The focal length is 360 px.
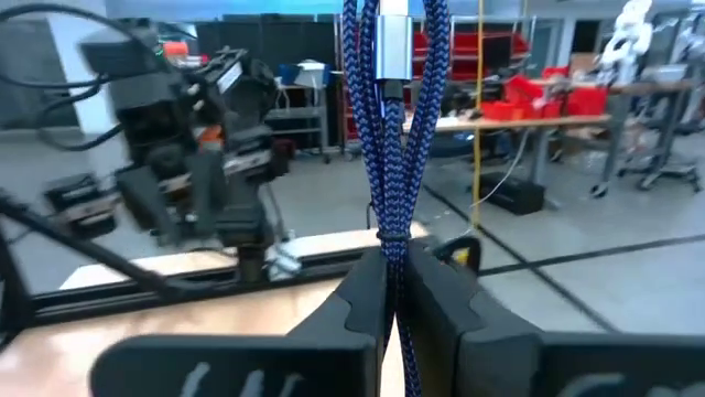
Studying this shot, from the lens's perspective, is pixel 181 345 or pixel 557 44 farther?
pixel 557 44

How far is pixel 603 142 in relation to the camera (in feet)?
10.82

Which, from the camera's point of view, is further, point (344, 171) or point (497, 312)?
point (344, 171)

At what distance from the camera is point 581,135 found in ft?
11.89

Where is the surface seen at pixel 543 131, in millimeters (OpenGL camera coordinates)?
(1541, 554, -2865)

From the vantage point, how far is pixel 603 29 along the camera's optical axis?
4.46 metres

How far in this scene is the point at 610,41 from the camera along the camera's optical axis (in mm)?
2615

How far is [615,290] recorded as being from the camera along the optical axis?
183.2 centimetres

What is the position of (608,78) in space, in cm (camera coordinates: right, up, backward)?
(189.5, 90.1, -261.1)

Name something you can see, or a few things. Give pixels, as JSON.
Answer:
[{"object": "blue-purple cable", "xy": [393, 145]}]

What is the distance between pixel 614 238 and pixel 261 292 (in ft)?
8.32

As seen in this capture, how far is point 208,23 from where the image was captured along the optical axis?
372.4 cm

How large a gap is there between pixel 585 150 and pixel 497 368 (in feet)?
14.29

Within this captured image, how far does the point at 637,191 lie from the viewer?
9.972 ft

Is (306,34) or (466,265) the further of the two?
(306,34)

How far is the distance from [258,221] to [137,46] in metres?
0.33

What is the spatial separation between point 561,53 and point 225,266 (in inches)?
214.86

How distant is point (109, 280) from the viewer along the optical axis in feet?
2.10
